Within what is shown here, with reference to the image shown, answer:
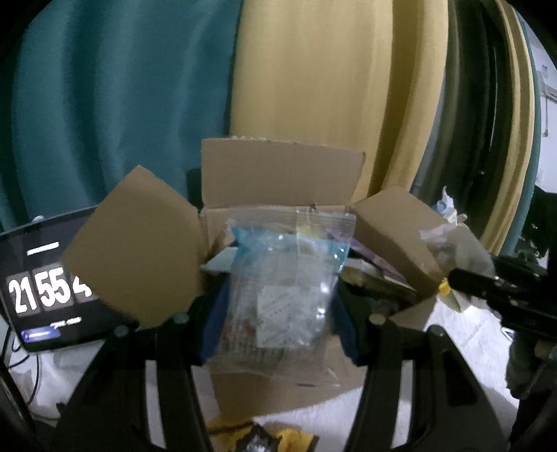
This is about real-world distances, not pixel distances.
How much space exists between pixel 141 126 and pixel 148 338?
9.78 inches

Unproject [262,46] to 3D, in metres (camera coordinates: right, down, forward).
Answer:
(-0.019, -0.226, 0.199)

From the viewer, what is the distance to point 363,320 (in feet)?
0.248

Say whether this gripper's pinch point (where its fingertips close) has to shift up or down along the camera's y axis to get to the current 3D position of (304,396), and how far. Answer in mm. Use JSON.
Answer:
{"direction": "down", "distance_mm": 135}

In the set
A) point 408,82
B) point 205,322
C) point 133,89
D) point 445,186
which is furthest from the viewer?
point 445,186

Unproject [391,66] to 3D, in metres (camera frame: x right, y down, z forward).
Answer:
(0.212, -0.294, 0.271)

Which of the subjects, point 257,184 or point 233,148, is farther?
point 257,184

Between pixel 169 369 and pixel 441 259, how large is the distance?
205 millimetres

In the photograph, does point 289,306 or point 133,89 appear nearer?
point 289,306

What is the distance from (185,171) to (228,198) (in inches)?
3.51

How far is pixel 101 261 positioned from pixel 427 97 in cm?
47.2

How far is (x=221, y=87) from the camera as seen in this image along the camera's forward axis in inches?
9.76

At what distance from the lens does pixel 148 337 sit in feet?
0.218

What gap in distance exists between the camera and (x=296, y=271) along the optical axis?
0.102 meters

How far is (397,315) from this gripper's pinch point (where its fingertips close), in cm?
13.2

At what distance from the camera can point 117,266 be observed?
115mm

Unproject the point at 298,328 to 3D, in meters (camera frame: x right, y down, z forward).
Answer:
(0.010, 0.047, 0.088)

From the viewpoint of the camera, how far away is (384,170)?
1.250 ft

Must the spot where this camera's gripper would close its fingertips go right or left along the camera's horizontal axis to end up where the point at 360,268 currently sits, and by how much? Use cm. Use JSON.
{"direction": "right", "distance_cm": 8.4}

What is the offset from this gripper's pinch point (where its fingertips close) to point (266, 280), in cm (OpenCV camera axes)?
(-0.5, -0.9, -3.4)

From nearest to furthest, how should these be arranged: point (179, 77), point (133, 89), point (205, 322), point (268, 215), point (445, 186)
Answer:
point (205, 322), point (268, 215), point (133, 89), point (179, 77), point (445, 186)

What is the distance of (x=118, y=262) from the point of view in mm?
118

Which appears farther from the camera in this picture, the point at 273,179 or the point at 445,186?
the point at 445,186

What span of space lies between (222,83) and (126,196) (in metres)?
0.199

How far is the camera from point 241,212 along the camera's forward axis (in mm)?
318

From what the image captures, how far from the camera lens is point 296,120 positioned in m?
0.268

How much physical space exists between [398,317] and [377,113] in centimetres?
33.4
